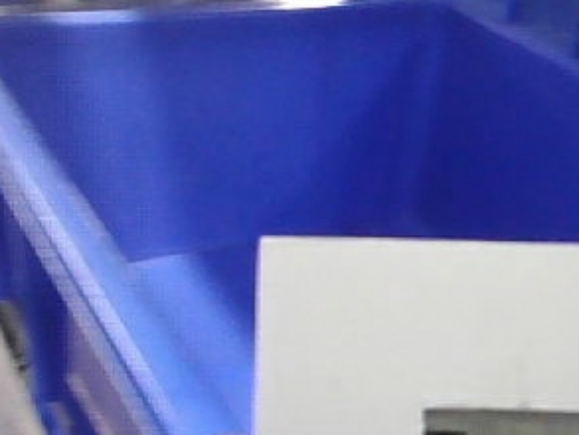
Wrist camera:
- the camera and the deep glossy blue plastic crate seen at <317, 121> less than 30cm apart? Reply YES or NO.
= NO
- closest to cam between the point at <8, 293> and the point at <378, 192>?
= point at <8, 293>
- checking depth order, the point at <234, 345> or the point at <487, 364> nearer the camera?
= point at <487, 364>
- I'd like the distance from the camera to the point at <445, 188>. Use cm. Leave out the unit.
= 70.4
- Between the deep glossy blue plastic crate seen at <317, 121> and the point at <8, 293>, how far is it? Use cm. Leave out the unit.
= 23.2
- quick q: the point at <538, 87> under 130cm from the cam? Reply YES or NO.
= YES
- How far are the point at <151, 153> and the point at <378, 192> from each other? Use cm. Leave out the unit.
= 18.6
